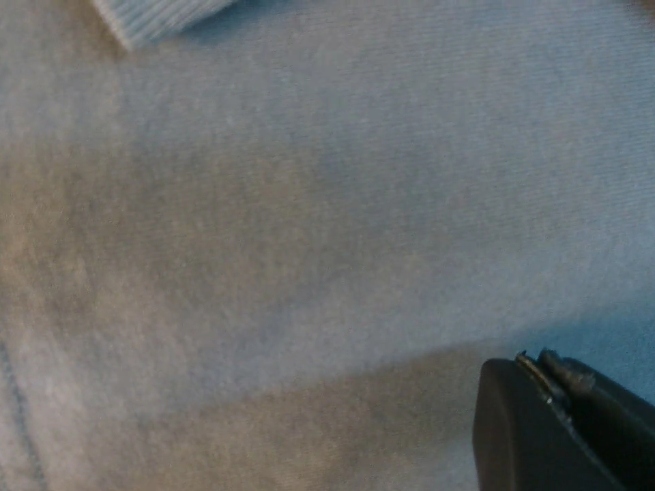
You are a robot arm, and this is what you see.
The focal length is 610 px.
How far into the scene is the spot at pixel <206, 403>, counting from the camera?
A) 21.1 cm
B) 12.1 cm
B
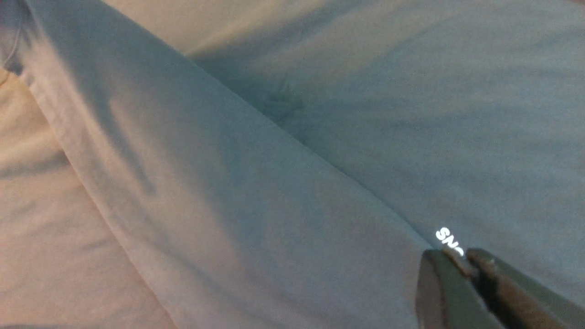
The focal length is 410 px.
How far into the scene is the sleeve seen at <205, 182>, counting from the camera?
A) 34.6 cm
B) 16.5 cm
A
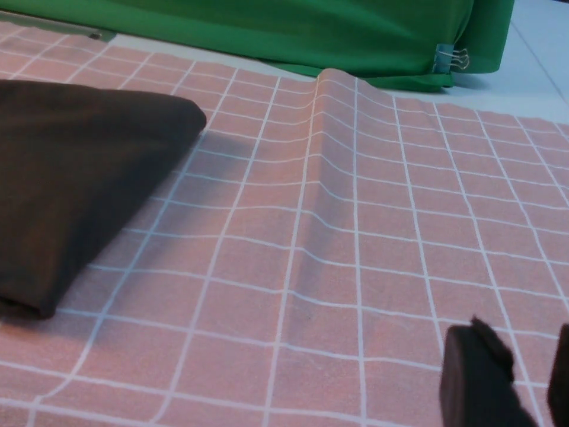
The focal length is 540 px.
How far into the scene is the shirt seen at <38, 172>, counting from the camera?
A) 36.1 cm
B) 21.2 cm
A
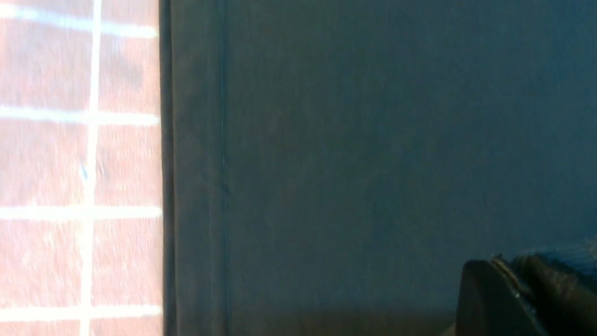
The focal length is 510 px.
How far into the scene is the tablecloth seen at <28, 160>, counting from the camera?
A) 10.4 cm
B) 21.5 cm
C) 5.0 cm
B
